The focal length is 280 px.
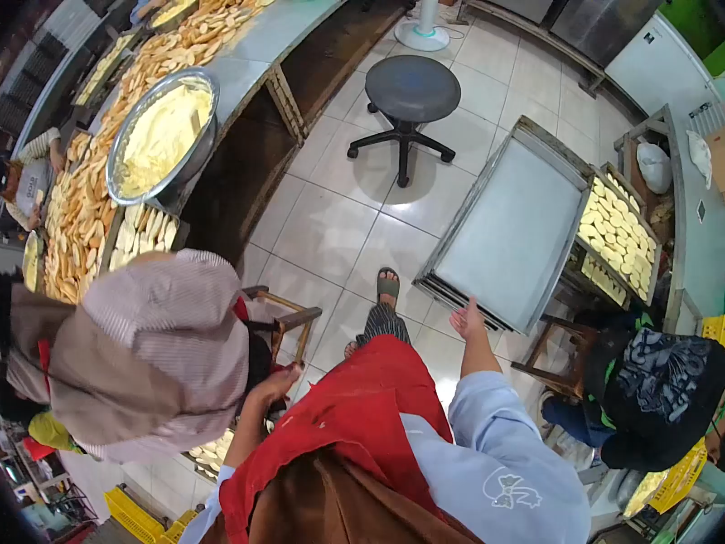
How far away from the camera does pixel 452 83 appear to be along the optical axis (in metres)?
0.865

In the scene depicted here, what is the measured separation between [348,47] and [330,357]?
1765mm

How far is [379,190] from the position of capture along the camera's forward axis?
1325mm

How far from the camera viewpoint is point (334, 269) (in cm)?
129.2

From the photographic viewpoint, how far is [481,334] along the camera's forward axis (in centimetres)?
54.8

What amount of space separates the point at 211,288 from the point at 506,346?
1.322 metres

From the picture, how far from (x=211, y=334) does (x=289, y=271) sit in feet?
2.861

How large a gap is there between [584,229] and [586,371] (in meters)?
0.525

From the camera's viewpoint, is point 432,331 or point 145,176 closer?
point 145,176

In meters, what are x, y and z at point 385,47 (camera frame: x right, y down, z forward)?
(0.132, -1.438, 1.359)

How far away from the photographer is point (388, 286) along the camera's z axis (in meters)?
1.264

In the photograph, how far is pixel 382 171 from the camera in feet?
4.350

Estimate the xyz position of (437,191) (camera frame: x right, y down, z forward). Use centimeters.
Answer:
(37.6, -40.7, 133.4)

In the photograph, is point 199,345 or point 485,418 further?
point 199,345

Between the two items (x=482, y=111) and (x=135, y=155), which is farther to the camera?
(x=482, y=111)

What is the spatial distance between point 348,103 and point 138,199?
3.955 ft

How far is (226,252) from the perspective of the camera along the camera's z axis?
1267 mm

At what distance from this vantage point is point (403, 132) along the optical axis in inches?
46.42

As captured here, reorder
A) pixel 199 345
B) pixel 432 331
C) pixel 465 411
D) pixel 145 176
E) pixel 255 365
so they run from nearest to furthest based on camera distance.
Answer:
pixel 465 411 < pixel 199 345 < pixel 255 365 < pixel 145 176 < pixel 432 331

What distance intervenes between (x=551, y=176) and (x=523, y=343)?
846 millimetres

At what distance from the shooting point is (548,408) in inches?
43.02

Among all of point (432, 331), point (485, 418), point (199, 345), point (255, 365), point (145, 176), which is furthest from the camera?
point (432, 331)

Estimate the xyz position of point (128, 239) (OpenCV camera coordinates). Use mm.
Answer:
(-810, -105, 705)
